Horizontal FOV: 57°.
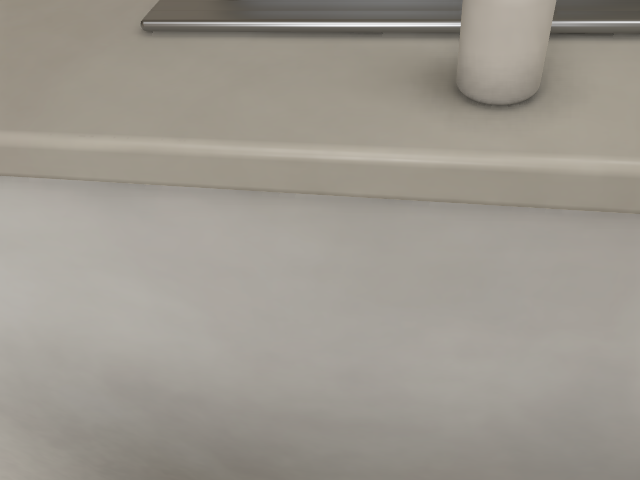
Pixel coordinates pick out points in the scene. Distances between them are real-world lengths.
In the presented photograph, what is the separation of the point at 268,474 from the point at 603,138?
2.358ft

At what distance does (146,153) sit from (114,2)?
27.5cm

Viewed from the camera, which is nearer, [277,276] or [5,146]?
[5,146]

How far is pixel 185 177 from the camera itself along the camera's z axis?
446 mm

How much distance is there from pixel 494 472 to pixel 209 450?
40.8cm

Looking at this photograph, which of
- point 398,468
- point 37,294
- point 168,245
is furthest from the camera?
point 398,468

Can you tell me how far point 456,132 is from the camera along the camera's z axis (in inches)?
15.97

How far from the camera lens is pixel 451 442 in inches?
28.39

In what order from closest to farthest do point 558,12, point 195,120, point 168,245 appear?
point 195,120
point 558,12
point 168,245

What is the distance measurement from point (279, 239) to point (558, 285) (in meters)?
0.24

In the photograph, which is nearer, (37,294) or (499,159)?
(499,159)

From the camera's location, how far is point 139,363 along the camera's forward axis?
0.73 meters

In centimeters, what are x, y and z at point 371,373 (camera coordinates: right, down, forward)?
(5.6, 14.6, 64.6)

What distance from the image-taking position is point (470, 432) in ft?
2.28

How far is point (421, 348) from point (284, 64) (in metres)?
0.30

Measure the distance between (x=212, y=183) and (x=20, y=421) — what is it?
72.0 centimetres

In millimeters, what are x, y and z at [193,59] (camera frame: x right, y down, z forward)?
(-110, -157, 515)

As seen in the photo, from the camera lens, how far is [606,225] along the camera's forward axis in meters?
0.44

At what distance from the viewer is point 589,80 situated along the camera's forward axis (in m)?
0.44

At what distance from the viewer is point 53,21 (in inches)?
23.60

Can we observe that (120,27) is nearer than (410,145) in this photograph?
No

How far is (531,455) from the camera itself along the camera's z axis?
706 millimetres

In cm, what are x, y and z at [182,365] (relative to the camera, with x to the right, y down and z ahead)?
(-16.6, 15.1, 71.4)
